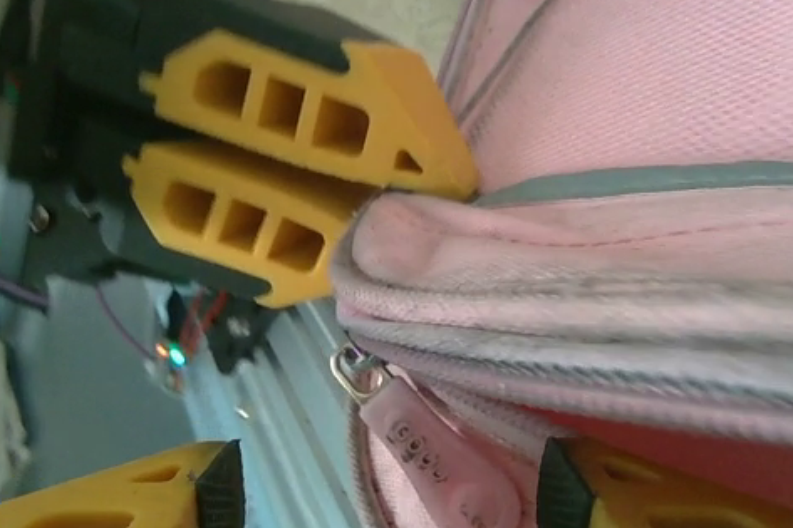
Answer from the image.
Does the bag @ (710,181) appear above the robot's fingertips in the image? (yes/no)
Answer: Yes.
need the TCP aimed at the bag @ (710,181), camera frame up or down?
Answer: In the gripper's camera frame, the direction toward the bag @ (710,181) is up.
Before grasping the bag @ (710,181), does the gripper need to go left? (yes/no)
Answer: No.
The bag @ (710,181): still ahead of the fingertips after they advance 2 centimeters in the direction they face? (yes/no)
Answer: Yes.
